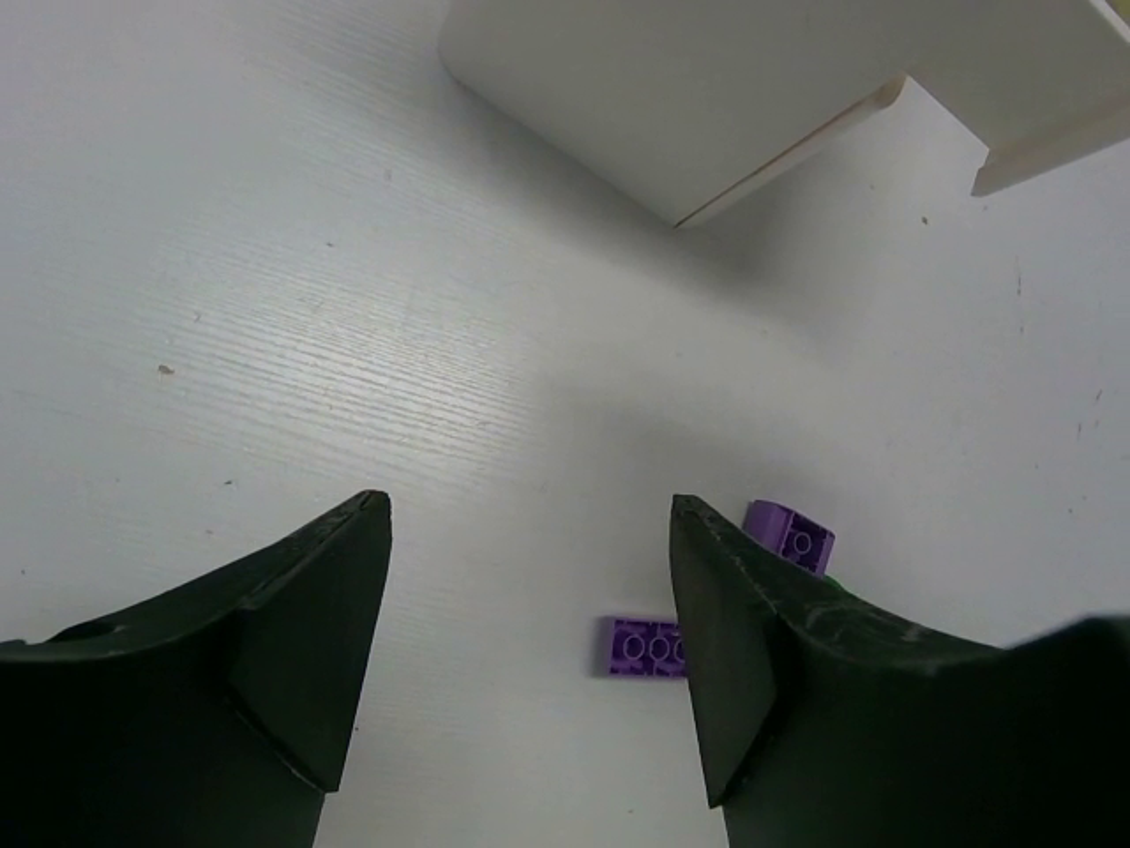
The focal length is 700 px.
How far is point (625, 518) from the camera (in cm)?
40.9
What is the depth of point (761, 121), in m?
0.332
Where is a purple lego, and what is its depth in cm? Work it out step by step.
Location: (795, 537)
Edge pixels: (747, 511), (829, 556)
Span in pixels = sqrt((829 - 747)^2 + (556 - 511)^2) = 94 px
Physical span ≈ 5.8 cm
Distance from the camera = focal length * physical span / span in pixels = 700 * 5.8 / 94 = 43.2 cm
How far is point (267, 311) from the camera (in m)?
0.346
